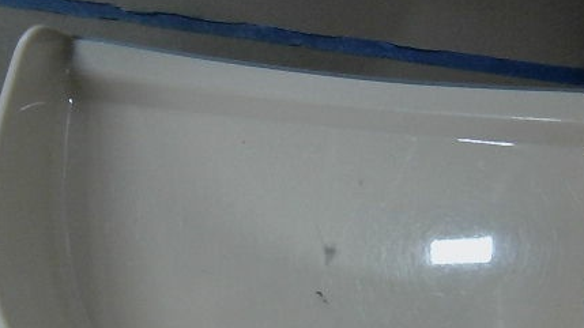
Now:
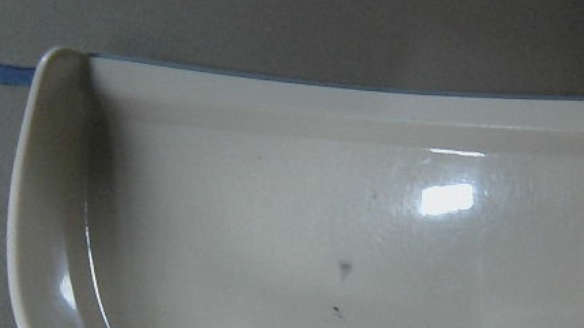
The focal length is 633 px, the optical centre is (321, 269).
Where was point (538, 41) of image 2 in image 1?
[525, 10]
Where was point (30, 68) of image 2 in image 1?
[79, 1]
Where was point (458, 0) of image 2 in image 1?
out of view
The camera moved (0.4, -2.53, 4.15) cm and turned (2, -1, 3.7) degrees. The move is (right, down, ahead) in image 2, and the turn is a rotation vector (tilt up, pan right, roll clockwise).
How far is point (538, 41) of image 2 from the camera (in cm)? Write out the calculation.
Match in image 1: (525, 10)
Lens distortion: small
Corrected for the turn = (525, 10) rotated by (-2, 1, -3.7) degrees = (518, 21)
Shift in x = 518 − 538 = -20 px
Pixels from centre = 518 − 321 = 197 px
Depth = (focal length × move right − pixels from centre × move ahead) / shift = (633 × 0.4 − 197 × 4.15) / (-20) = (253.2 − 817.55) / (-20) = -564.35 / (-20) = 28.2 cm
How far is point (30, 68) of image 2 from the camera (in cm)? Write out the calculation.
Match in image 1: (79, 1)
Lens distortion: small
Corrected for the turn = (79, 1) rotated by (-2, 1, -3.7) degrees = (79, 44)
Shift in x = 79 − 30 = 49 px
Pixels from centre = 79 − 321 = -242 px
Depth = (focal length × move right − pixels from centre × move ahead) / shift = (633 × 0.4 − (-242) × 4.15) / 49 = (253.2 − (-1004.3)) / 49 = 1257.5 / 49 = 25.7 cm
